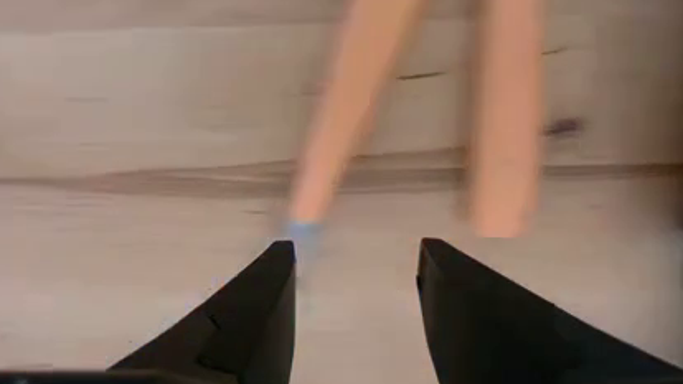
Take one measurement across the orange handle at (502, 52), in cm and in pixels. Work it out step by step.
Real size: about 1.6 cm
Edge pixels: (480, 51), (539, 54)
Apparent size = sqrt((539 - 480)^2 + (54 - 51)^2) = 59 px
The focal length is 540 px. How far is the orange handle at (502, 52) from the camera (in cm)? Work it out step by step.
Depth = focal length * real size / apparent size = 540 * 1.6 / 59 = 14.6 cm
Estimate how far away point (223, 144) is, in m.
0.171
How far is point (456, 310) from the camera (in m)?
0.086
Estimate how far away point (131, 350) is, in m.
0.202
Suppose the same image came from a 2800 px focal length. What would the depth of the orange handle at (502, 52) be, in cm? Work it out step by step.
Depth = focal length * real size / apparent size = 2800 * 1.6 / 59 = 75.9 cm
